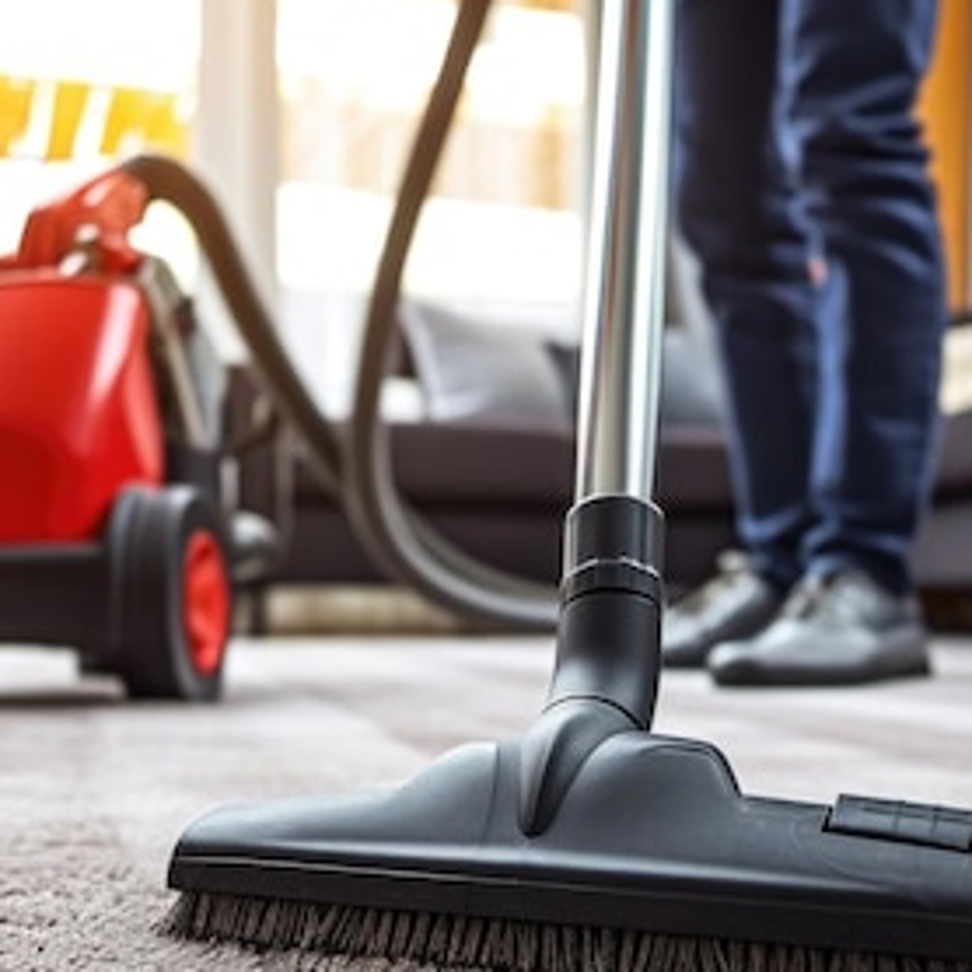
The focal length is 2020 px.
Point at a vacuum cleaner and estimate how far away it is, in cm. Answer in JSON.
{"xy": [54, 473], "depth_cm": 171.9}
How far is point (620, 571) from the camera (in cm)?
93.7
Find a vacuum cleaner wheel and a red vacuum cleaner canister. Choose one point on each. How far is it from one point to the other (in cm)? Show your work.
Vacuum cleaner wheel: at (169, 592), depth ≈ 171.9 cm
Red vacuum cleaner canister: at (29, 414), depth ≈ 171.9 cm
Offset in the image plane ≈ 19.3 cm
Depth offset = 171.9 - 171.9 = 0.0 cm
Distance = sqrt(offset in the image plane^2 + depth offset^2) = sqrt(19.3^2 + 0.0^2) = 19.3 cm
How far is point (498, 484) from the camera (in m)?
3.676
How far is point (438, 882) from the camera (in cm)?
84.6
